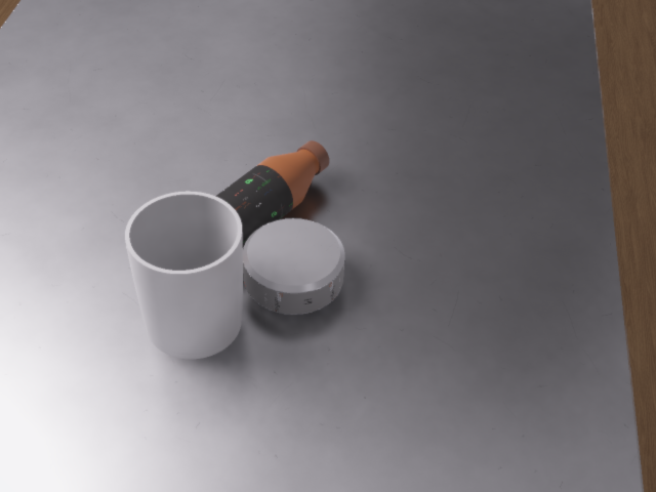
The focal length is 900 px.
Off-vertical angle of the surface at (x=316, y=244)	90 deg
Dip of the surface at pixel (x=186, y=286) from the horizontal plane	89 deg
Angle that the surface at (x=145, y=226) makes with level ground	89 deg
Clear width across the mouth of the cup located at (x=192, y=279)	8.0cm
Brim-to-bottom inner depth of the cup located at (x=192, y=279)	10.0cm
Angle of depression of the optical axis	46 deg
